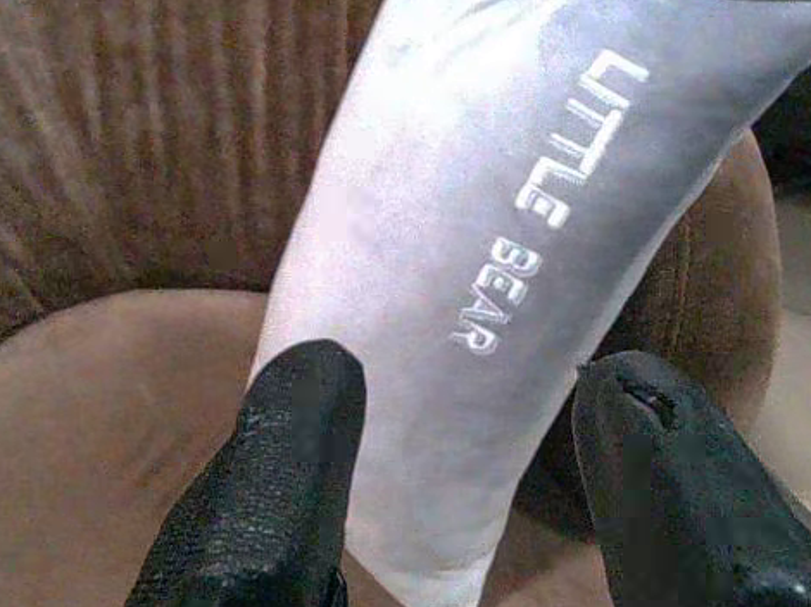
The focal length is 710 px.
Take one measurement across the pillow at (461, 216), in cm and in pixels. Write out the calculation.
Real span: about 21.2 cm
Edges: (329, 136), (618, 312)
Span in pixels = sqrt((618 - 329)^2 + (312 - 136)^2) = 338 px
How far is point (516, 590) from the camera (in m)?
0.519
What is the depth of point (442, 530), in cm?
46.2
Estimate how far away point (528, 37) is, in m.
0.353
